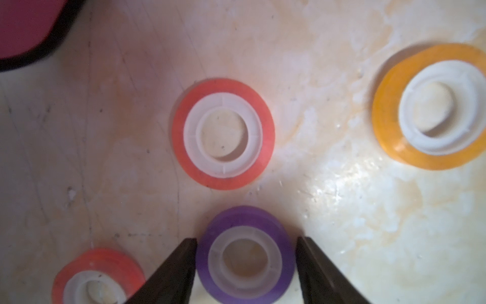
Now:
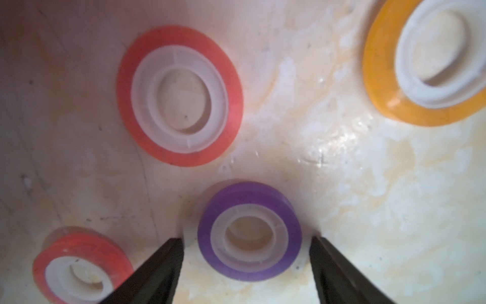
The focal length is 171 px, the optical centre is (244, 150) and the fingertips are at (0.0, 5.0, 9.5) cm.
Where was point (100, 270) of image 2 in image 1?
[119, 288]
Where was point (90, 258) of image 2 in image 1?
[112, 274]
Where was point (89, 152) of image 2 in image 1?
[134, 171]
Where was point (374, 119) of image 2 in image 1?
[383, 161]
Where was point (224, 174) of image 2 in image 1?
[250, 200]
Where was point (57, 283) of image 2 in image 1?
[71, 301]
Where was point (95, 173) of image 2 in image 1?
[135, 190]
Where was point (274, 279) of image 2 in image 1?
out of view
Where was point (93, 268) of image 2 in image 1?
[113, 285]
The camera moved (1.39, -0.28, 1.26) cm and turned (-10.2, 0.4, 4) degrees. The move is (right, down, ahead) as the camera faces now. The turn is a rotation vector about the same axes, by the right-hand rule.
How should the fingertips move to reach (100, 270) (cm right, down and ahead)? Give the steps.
Same point in image 1: (119, 288)
Lens distortion: small
Without the rotation = (119, 288) rotated by (10.2, -0.4, -4) degrees = (140, 251)
Shift in x = 140 - 100 = 40 px
Pixels from centre = 140 - 244 = -104 px
Depth = (focal length · move right - pixels from centre · move ahead) / shift = (171 · 1.39 - (-104) · 1.26) / 40 = (237.69 - (-131.04)) / 40 = 368.73 / 40 = 9.2 cm
Right of the camera ≈ -7.8 cm
Down from the camera ≈ 6.1 cm
From the fingertips = (right, down, depth) - fingertips = (-7.8, 6.1, 9.2) - (0.0, 5.0, 9.5) = (-7.8, 1.1, -0.3) cm
Between the fingers? no
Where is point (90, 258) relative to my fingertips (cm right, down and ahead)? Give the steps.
Same point in image 1: (112, 274)
Lens distortion: small
Without the rotation = (112, 274) rotated by (10.2, -0.4, -4) degrees = (131, 241)
Shift in x = 131 - 90 = 41 px
Pixels from centre = 131 - 244 = -113 px
Depth = (focal length · move right - pixels from centre · move ahead) / shift = (171 · 1.39 - (-113) · 1.26) / 41 = (237.69 - (-142.38)) / 41 = 380.07 / 41 = 9.3 cm
Right of the camera ≈ -8.4 cm
Down from the camera ≈ 5.5 cm
From the fingertips = (right, down, depth) - fingertips = (-8.4, 5.5, 9.3) - (0.0, 5.0, 9.5) = (-8.4, 0.5, -0.2) cm
Between the fingers? no
